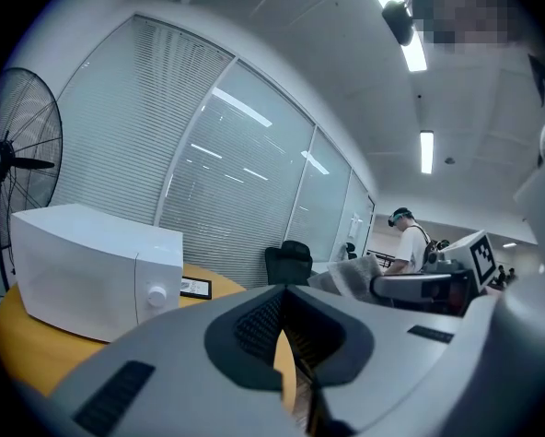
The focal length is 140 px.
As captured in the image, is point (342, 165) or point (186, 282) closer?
point (186, 282)

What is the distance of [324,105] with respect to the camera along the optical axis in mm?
1500

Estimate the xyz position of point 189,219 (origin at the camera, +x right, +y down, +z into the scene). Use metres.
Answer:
(-0.565, 0.009, 0.874)

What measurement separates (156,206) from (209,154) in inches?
18.95

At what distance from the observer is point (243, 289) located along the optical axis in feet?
2.296

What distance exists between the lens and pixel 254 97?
3.145 feet

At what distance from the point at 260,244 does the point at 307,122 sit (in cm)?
141.7

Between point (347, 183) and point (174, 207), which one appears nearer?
point (174, 207)

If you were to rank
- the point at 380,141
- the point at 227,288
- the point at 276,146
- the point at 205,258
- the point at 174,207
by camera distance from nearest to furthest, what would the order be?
the point at 227,288 < the point at 174,207 < the point at 205,258 < the point at 276,146 < the point at 380,141

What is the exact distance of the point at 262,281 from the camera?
52.17 inches

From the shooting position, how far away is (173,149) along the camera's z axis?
2.409 ft

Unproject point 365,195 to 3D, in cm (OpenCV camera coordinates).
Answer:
(207.7, -51.0, 269.9)

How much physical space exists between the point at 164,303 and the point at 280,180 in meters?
1.198

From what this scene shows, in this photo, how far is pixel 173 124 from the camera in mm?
693

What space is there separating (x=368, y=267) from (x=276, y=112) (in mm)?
1422

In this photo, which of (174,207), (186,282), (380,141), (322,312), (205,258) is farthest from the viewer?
(380,141)

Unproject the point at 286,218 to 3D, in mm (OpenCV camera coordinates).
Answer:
(142, -5, 1376)

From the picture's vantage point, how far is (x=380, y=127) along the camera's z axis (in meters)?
1.939

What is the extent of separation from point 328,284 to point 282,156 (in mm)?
1249

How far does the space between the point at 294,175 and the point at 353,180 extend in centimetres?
147.6

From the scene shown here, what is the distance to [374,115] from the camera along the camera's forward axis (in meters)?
1.795

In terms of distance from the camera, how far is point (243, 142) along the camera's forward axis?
996mm

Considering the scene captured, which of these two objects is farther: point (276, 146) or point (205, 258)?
point (276, 146)
